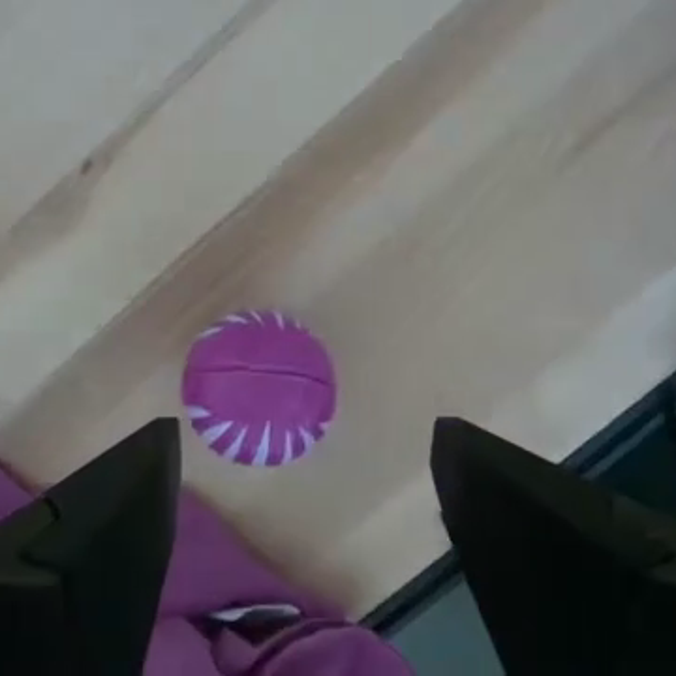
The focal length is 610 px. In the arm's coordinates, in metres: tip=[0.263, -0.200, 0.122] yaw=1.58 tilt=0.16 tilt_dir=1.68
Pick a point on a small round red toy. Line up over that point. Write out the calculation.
Small round red toy: at (258, 384)
Going straight down, the gripper lands at: (229, 284)
Gap right in the picture ~ 0.004 m
Gap up in the picture ~ -0.023 m
Picture right, in the arm's axes = (cos(yaw), sin(yaw)) = (cos(1.58), sin(1.58)) = (-0.009, 1.000)
Picture up, in the arm's axes = (-sin(yaw), cos(yaw)) = (-1.000, -0.009)
Move = gap right * picture right + gap up * picture up = 0.004 * (-0.009, 1.000) + (-0.023) * (-1.000, -0.009) = (0.023, 0.004) m
Target = tip + move = (0.263, -0.200) + (0.023, 0.004) = (0.286, -0.196) m
Length of the move = sqrt(0.023**2 + 0.004**2) = 0.023 m
Already lined up (within 0.02 m)? 0.023 >= 0.02, so no
